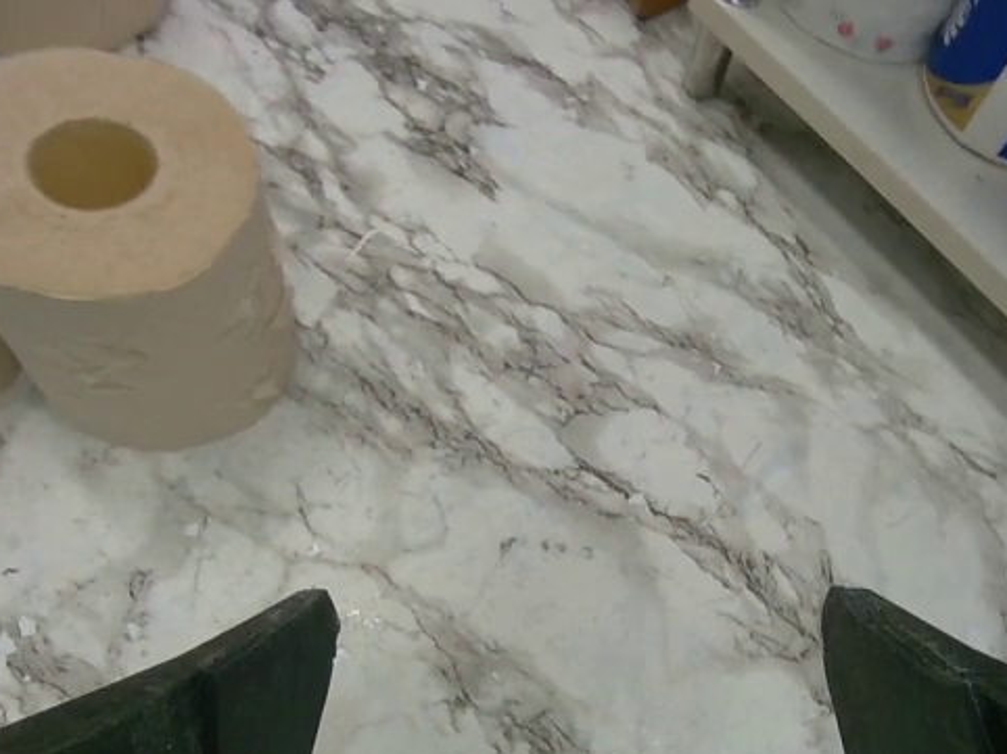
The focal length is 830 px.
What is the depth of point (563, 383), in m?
0.408
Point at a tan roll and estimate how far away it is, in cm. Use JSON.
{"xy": [107, 228], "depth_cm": 27.1}
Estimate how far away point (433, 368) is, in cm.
39.6
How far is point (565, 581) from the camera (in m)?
0.366
